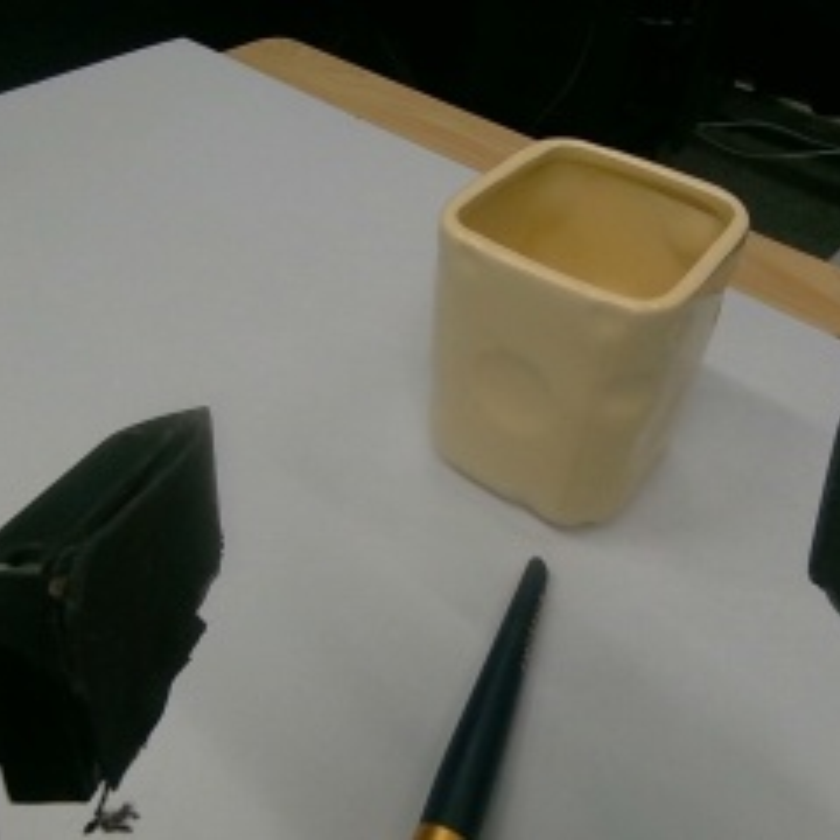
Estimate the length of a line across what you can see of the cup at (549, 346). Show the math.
Actual size ≈ 12.9 cm
Edge pixels: (495, 491), (621, 156)
Size in pixels = √((621 - 495)² + (491 - 156)²) = 358 px
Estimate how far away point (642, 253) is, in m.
0.284
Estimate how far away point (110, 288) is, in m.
0.382
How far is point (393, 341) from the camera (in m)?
0.363
